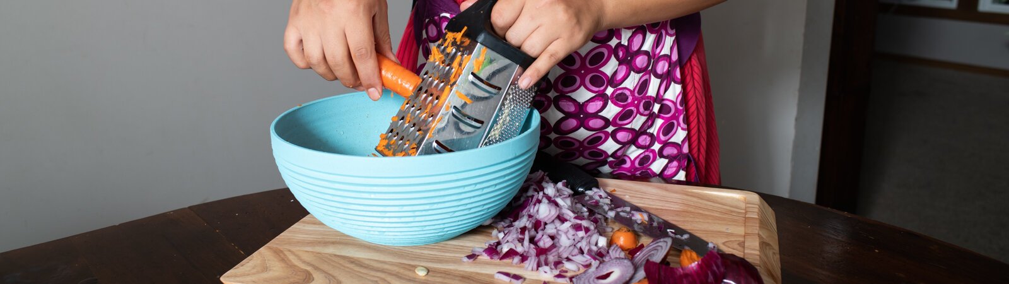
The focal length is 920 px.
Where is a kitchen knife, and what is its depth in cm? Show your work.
Position in the image: (618, 204)
Edges: (535, 162), (706, 253)
Span in the image = √((706 - 535)² + (253 - 162)²) = 194 px
Real span ≈ 18.8 cm
Depth = focal length · real span / span in the image = 920 · 18.8 / 194 = 89.2 cm
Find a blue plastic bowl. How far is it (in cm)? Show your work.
Position in the image: (391, 181)
Edges: (275, 153), (514, 193)
Span in the image = √((514 - 275)² + (193 - 153)²) = 242 px
Real span ≈ 20.6 cm
Depth = focal length · real span / span in the image = 920 · 20.6 / 242 = 78.3 cm
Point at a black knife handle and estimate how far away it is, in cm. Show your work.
Position in the image: (565, 173)
Edges: (536, 159), (598, 186)
Span in the image = √((598 - 536)² + (186 - 159)²) = 68 px
Real span ≈ 7.0 cm
Depth = focal length · real span / span in the image = 920 · 7.0 / 68 = 94.7 cm
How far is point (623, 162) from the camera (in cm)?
108.9
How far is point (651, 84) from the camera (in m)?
1.045
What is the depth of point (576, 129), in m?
1.053
